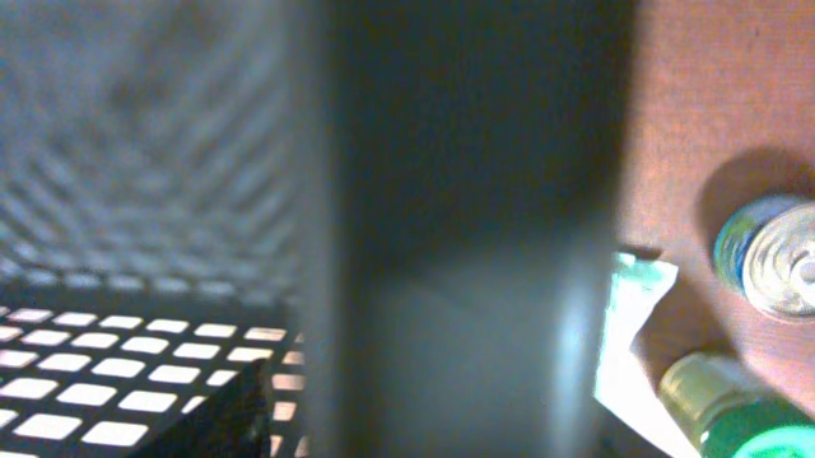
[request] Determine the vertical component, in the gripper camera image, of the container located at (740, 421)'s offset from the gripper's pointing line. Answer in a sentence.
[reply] Shift 13.0 cm down to line up.
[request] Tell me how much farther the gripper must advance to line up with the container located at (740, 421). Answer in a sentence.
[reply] The container located at (740, 421) is 9.9 cm ahead.
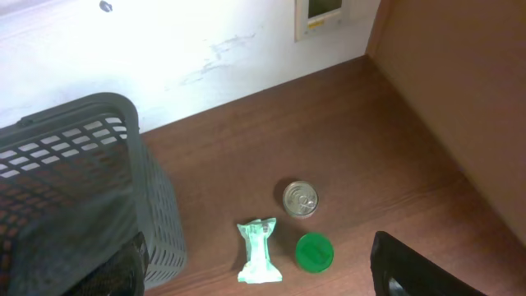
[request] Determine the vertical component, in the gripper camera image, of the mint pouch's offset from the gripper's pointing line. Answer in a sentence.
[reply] Shift 34.9 cm down to line up.
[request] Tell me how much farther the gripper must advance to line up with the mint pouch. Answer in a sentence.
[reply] The mint pouch is 28.4 cm ahead.
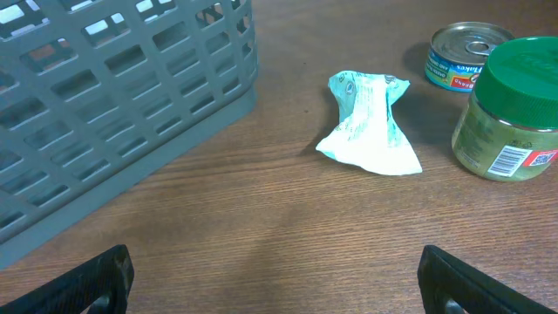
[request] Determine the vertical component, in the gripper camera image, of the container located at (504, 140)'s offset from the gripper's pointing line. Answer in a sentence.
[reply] Shift 0.2 cm up to line up.
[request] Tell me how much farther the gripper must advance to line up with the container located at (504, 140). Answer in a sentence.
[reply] The container located at (504, 140) is 10.5 cm ahead.
